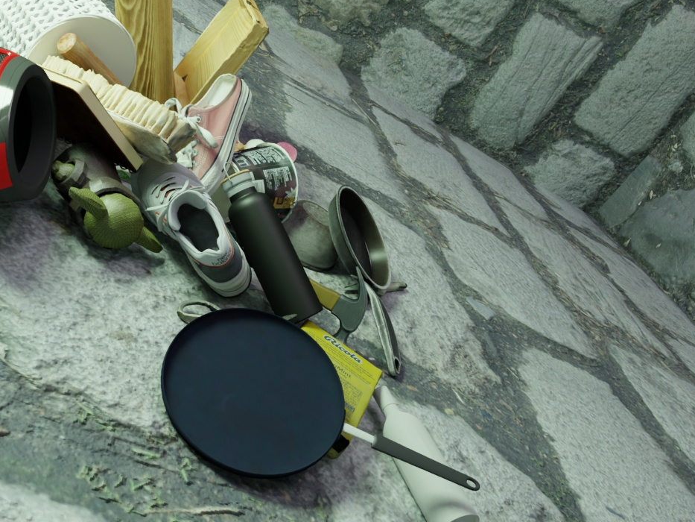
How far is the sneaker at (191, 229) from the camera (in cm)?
88.0
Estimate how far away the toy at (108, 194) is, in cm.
85.7
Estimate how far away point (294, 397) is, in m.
0.708
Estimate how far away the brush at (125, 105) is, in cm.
92.2
